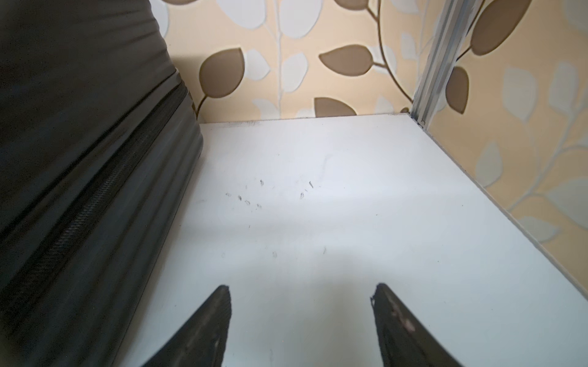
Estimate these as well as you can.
[request] Is the point at (x=225, y=109) nearer to the camera than the point at (x=110, y=42), or the other way round?
[reply] the point at (x=110, y=42)
[request] Not the pixel distance, the real one: how far is the point at (x=453, y=132) from the point at (x=415, y=296)? (Unit: m)
[reply] 0.322 meters
[request] Pick the nearer of the point at (x=415, y=296) and the point at (x=453, y=132).
[reply] the point at (x=415, y=296)
[request] Please report the distance between the lens and the point at (x=485, y=77). (Unit: m)
[reply] 0.327 meters
[request] The point at (x=528, y=98) or the point at (x=439, y=150), which one's closer?
[reply] the point at (x=528, y=98)
[request] How far is the point at (x=225, y=109) located from the point at (x=528, y=98)? (Unit: m)
[reply] 0.498 meters
